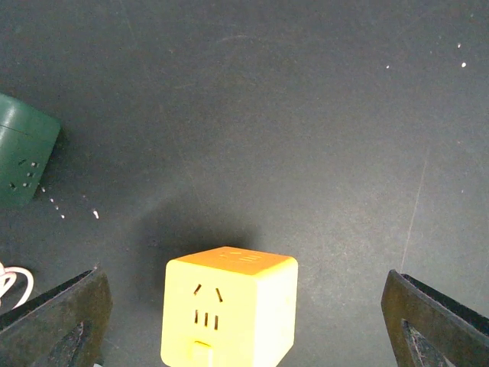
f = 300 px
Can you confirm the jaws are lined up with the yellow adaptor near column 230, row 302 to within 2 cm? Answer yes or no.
no

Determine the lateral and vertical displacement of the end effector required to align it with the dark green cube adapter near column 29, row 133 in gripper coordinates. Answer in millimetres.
116 mm left, 29 mm up

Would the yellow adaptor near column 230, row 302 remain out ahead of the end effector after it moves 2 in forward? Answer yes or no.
no

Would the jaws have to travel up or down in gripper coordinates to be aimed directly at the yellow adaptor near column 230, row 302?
down

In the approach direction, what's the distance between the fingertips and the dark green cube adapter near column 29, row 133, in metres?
0.079 m

